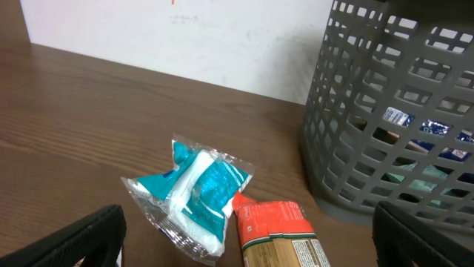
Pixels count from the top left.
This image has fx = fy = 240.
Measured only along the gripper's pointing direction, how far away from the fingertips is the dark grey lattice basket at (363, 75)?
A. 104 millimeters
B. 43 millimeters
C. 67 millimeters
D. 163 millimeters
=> D. 163 millimeters
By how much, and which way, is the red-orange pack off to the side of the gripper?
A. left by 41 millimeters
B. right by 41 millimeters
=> B. right by 41 millimeters
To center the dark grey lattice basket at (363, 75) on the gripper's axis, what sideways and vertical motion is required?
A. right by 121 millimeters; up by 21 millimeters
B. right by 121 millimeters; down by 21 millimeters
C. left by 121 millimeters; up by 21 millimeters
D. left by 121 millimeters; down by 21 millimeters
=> A. right by 121 millimeters; up by 21 millimeters
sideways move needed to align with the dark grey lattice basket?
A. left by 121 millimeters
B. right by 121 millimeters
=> B. right by 121 millimeters
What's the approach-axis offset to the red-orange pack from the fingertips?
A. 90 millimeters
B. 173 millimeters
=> A. 90 millimeters
